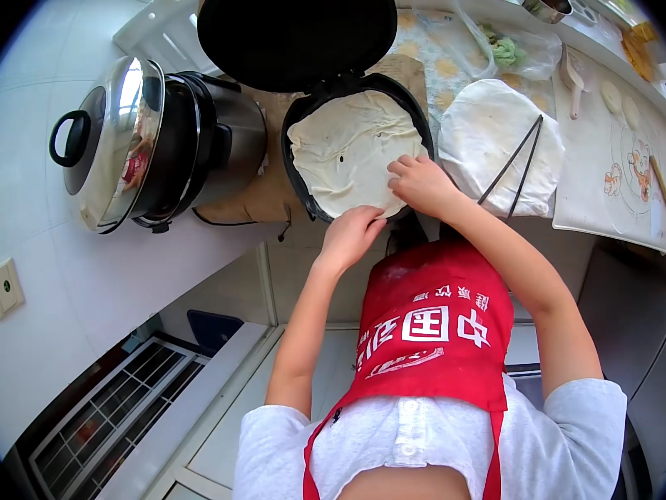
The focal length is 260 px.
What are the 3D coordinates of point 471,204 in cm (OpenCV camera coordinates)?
(19.3, -6.7, 31.8)

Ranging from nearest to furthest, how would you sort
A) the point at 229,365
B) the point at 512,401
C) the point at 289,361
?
the point at 512,401
the point at 289,361
the point at 229,365

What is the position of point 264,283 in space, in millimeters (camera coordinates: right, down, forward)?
(-433, 211, 1579)

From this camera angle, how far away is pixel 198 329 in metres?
1.95

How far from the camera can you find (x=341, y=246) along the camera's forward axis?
1.267 feet

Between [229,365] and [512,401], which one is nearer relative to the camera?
[512,401]

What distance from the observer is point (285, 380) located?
0.35 metres

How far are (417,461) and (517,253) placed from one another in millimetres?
279

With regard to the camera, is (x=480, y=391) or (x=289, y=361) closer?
(x=480, y=391)

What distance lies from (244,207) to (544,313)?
651 mm

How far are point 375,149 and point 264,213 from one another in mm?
319

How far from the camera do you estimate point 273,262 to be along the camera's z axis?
1.53 meters

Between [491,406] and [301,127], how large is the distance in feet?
1.74

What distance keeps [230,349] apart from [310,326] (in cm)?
124.9

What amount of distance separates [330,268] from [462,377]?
239 millimetres

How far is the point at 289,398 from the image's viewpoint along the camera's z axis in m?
0.33

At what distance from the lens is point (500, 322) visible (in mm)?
405

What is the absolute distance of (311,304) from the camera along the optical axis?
37.8cm

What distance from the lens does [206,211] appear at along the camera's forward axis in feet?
2.10

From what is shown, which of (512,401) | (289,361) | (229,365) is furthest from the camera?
(229,365)

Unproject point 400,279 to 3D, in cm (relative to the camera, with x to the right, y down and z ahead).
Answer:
(16.6, 7.2, 61.8)

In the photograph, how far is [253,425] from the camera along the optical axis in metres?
0.26
